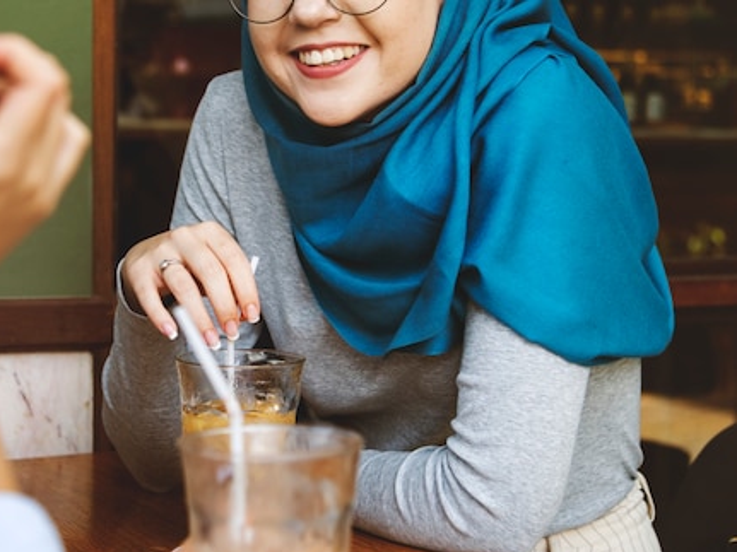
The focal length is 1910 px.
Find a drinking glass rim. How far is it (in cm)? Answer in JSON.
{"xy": [288, 455], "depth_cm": 95.7}
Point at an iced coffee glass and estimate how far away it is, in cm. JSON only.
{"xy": [248, 383], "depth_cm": 126.1}
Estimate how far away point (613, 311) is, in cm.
135.6
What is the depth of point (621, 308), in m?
1.366
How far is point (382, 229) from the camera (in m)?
1.449
